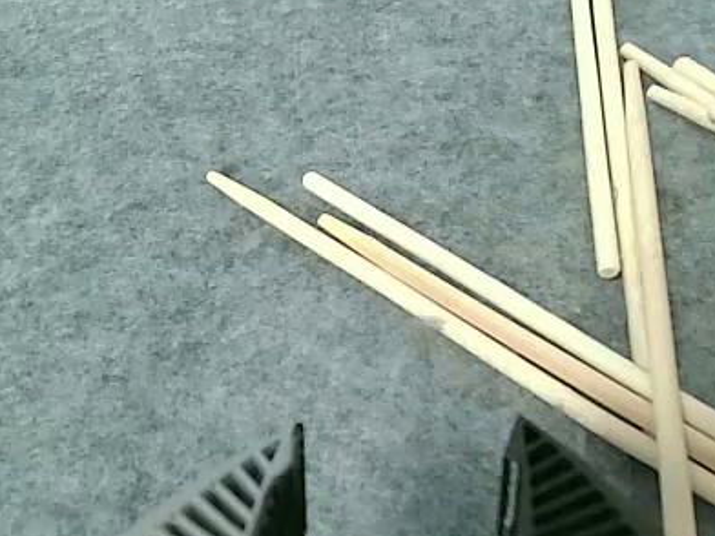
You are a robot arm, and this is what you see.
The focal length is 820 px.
(1) 10 inches — is pixel (396, 409) closer than that to the camera?
Solution: yes
(2) Given 4 inches, is pixel (663, 394) nearer the camera than that?
Solution: no
(3) Pixel (168, 350) — depth? Write numbers in words.
Solution: nine inches
